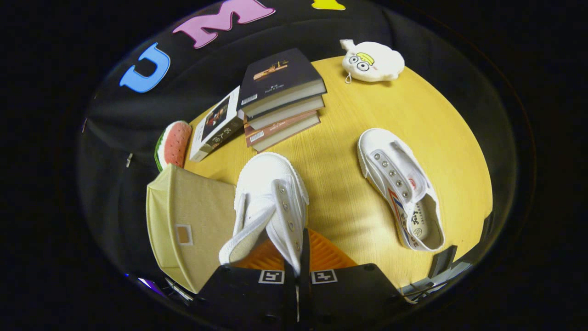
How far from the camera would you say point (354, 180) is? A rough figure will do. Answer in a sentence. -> In this image, the depth of point (354, 180) is roughly 25 cm.
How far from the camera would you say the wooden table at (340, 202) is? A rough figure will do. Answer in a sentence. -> In this image, the depth of the wooden table at (340, 202) is roughly 25 cm.
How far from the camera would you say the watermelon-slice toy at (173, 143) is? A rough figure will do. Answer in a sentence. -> In this image, the depth of the watermelon-slice toy at (173, 143) is roughly 43 cm.
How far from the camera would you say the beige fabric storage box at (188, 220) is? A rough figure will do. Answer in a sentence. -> In this image, the depth of the beige fabric storage box at (188, 220) is roughly 18 cm.
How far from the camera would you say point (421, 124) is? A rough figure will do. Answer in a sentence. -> In this image, the depth of point (421, 124) is roughly 23 cm.
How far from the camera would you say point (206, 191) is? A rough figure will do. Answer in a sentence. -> In this image, the depth of point (206, 191) is roughly 24 cm.
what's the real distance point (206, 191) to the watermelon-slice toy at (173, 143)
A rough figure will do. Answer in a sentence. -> From point (206, 191) to the watermelon-slice toy at (173, 143) it is 40 cm.
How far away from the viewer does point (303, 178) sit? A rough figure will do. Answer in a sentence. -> Point (303, 178) appears at a camera distance of 29 cm.
